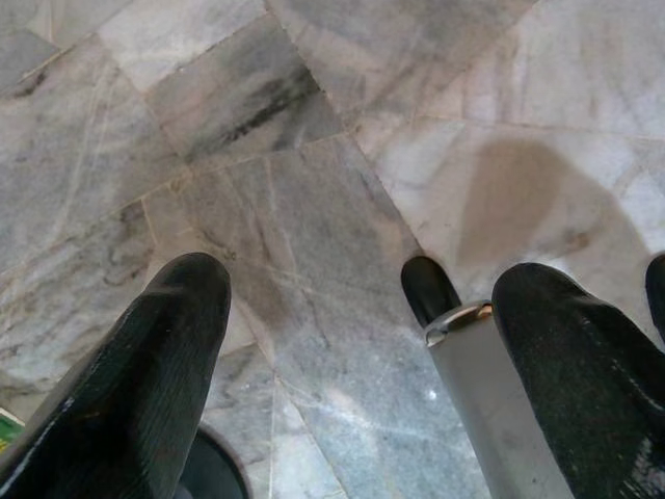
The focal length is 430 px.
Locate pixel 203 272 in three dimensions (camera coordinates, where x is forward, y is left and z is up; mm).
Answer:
(91, 29, -5)

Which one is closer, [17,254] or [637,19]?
[637,19]

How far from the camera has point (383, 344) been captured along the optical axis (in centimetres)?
66.6

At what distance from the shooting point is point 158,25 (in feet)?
2.430

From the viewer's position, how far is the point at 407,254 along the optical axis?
2.156 ft

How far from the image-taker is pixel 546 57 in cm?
61.7

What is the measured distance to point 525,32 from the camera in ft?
2.039

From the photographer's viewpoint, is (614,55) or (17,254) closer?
(614,55)

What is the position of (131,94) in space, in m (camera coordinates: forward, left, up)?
(0.755, 0.369, 0.282)

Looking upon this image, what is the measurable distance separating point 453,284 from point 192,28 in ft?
2.017

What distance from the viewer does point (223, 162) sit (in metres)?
0.715

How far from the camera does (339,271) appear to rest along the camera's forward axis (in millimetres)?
678

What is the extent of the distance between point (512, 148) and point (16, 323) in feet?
3.155

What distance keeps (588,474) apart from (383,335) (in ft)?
1.983

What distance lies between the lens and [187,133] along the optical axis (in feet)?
2.392

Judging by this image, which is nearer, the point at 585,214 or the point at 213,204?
the point at 585,214

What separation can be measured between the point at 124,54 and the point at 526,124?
0.700 meters

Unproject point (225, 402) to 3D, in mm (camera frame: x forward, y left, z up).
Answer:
(725, 190, -262)

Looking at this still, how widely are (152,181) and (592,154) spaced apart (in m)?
0.712

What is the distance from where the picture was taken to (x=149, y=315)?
0.071m

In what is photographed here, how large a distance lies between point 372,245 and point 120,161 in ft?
1.587
